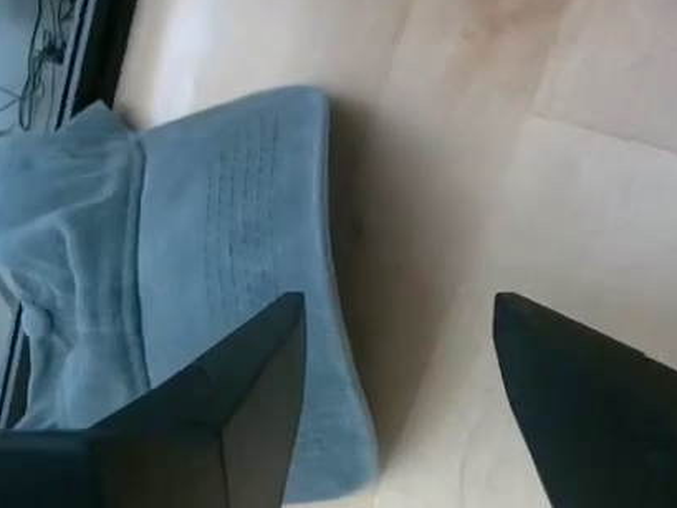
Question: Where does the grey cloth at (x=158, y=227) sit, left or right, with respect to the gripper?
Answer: left

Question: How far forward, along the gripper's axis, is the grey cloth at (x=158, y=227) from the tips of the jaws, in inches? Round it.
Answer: 2

